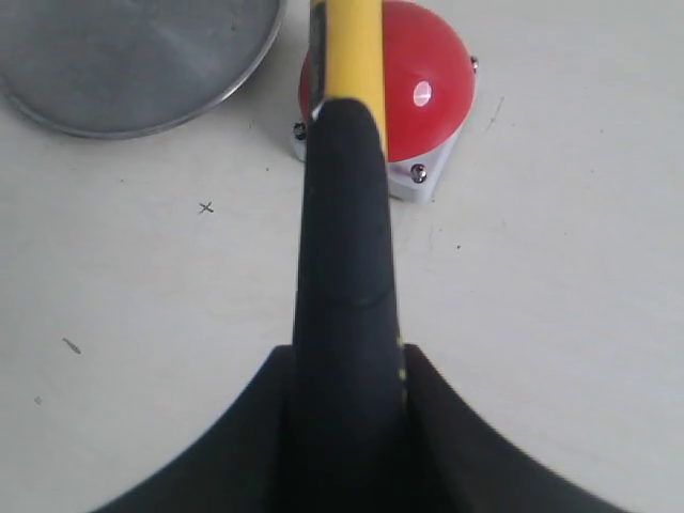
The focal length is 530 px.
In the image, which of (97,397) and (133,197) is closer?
(97,397)

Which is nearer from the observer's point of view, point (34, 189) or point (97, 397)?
point (97, 397)

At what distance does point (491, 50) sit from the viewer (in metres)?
0.321

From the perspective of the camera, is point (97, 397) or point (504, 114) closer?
point (97, 397)

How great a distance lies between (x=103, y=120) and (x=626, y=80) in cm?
30.9

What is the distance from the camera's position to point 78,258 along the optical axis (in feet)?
1.004

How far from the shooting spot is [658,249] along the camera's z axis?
0.907 feet

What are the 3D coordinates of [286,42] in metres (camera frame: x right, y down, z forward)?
(-0.034, -0.123, 0.336)

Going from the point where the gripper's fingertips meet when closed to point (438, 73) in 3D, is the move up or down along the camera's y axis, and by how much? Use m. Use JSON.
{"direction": "up", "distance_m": 0.112}

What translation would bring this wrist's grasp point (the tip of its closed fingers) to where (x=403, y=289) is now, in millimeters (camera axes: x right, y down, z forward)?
(32, -5, 163)

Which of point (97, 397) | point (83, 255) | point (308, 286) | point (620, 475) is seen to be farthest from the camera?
point (83, 255)

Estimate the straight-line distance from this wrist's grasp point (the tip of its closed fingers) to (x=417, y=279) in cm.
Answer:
16.9

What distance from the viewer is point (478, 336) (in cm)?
27.2

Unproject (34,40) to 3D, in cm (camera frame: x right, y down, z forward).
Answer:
(-20.0, -12.9, 34.8)

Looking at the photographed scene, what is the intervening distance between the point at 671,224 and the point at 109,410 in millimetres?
311

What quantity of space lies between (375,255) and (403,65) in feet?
0.601

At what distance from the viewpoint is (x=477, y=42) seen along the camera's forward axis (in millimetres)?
324

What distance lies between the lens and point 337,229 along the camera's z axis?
0.299ft

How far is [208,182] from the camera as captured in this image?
0.312 meters

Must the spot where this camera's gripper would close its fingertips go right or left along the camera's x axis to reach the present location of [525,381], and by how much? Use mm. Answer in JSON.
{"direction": "right", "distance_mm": 90}

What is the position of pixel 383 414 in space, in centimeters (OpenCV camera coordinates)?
(0.7, 2.7, 8.1)

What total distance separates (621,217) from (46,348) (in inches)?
12.58

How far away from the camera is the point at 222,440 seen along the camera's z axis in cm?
7.8

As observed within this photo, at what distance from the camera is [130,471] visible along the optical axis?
26.9cm

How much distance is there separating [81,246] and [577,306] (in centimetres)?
27.5

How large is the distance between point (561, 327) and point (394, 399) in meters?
0.213

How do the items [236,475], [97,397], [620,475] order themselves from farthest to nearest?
[97,397], [620,475], [236,475]
